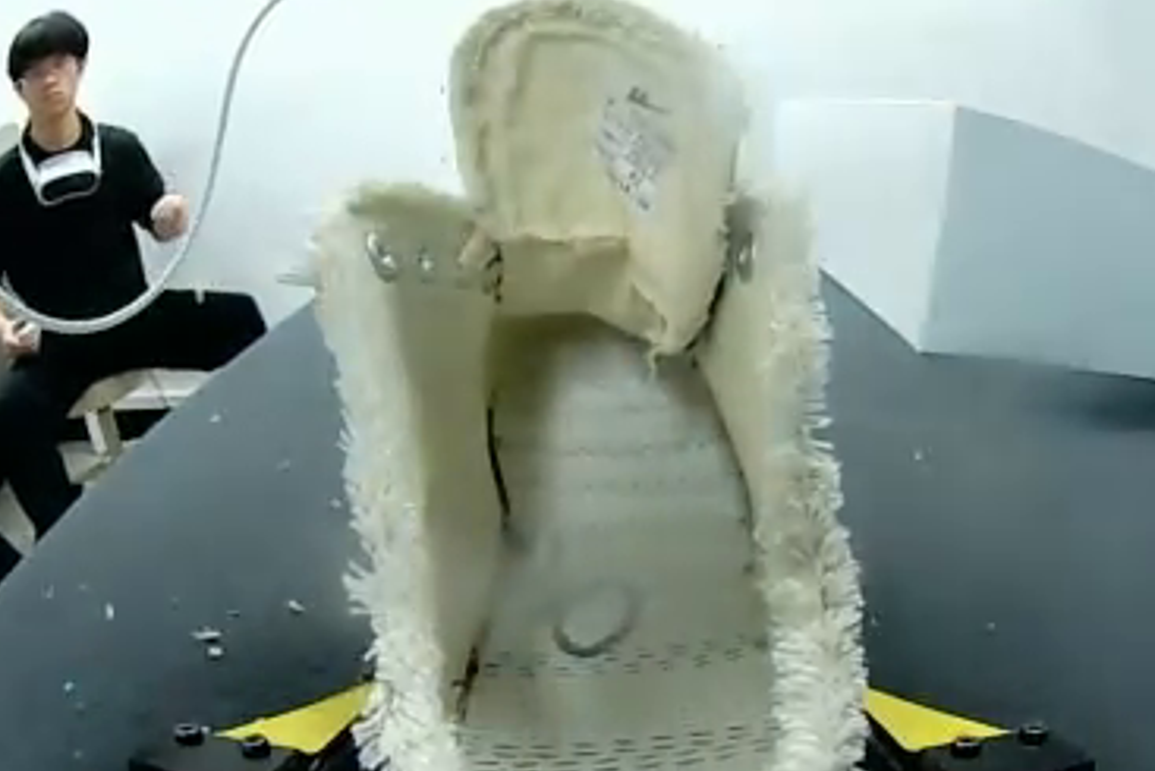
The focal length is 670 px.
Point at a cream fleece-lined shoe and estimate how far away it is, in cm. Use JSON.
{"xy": [605, 583], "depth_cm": 15.8}
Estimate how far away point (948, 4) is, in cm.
116.7
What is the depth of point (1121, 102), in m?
1.174
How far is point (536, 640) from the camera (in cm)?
14.1
